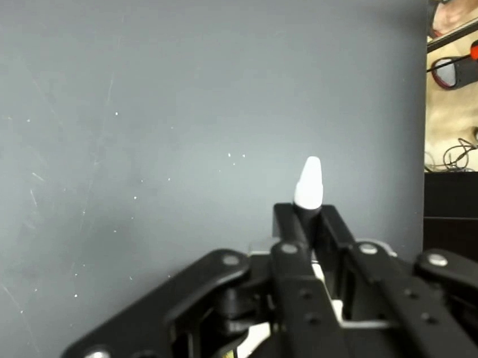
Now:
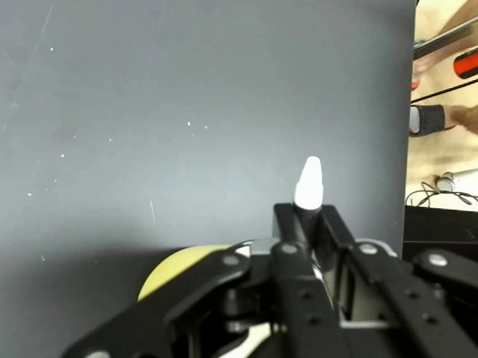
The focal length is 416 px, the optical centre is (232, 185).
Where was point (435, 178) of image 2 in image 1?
[474, 130]
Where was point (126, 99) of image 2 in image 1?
[177, 143]
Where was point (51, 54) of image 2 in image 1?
[117, 117]
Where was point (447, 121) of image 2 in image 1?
out of view
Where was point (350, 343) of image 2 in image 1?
on the gripper
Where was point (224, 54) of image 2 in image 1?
[253, 89]
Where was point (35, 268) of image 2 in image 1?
[127, 286]
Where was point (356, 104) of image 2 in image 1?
[374, 112]
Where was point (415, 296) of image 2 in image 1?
on the gripper
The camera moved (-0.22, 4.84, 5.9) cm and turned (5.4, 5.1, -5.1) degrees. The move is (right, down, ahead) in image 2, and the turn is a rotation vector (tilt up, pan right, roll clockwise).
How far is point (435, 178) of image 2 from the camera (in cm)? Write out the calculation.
Match in image 1: (474, 130)
Lens distortion: small
Without the rotation = (474, 130) rotated by (-5.4, -5.1, 5.1) degrees = (428, 190)
Disparity in y = 190 - 178 = 12 px
Pixels from centre = 190 - 185 = 5 px
Depth = (focal length · move down - pixels from centre · move ahead) / disparity = (416 · 4.84 - 5 · 5.9) / 12 = (2013.44 - 29.5) / 12 = 1983.94 / 12 = 165.3 cm
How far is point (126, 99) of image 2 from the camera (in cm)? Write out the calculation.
Match in image 1: (177, 143)
Lens distortion: small
Without the rotation = (177, 143) rotated by (-5.4, -5.1, 5.1) degrees = (141, 176)
Disparity in y = 176 - 99 = 77 px
Pixels from centre = 176 - 185 = -9 px
Depth = (focal length · move down - pixels from centre · move ahead) / disparity = (416 · 4.84 - (-9) · 5.9) / 77 = (2013.44 - (-53.1)) / 77 = 2066.54 / 77 = 26.8 cm
